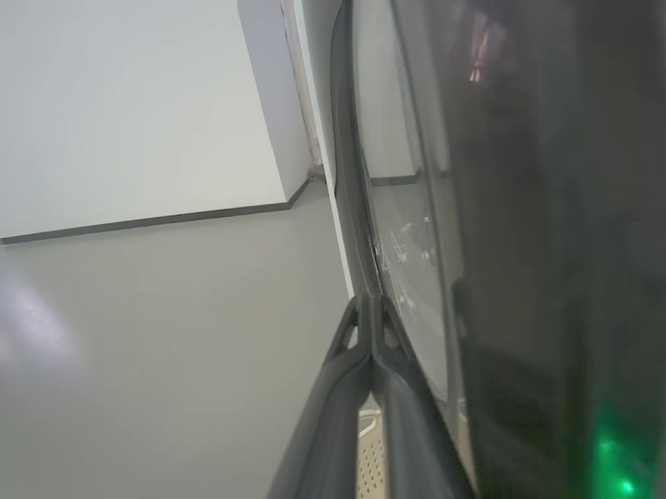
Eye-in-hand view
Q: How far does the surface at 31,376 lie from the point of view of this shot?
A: That's 2.9 feet.
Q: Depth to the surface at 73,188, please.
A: About 6.2 feet.
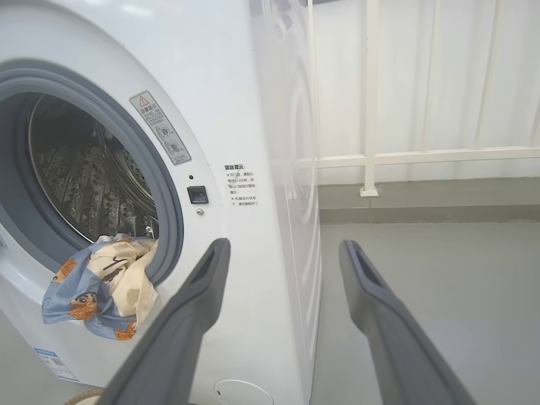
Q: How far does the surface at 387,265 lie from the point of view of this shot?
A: That's 2.8 feet.
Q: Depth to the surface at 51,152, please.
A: About 1.7 feet.
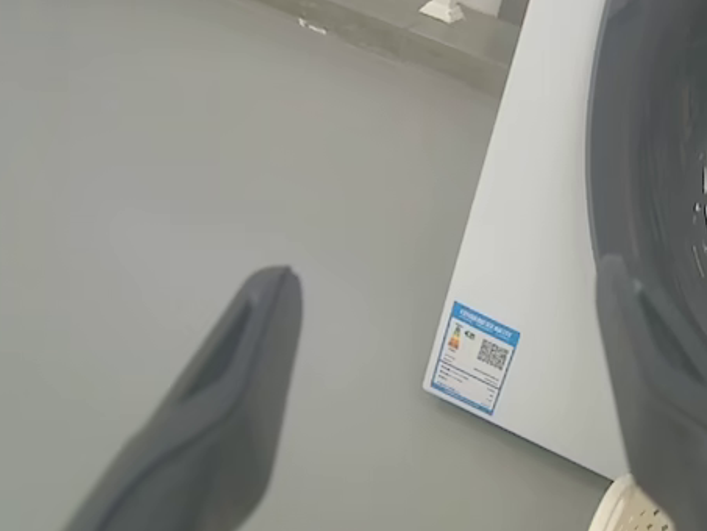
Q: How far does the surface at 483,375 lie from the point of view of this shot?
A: That's 2.3 feet.
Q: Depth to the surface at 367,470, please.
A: About 2.2 feet.
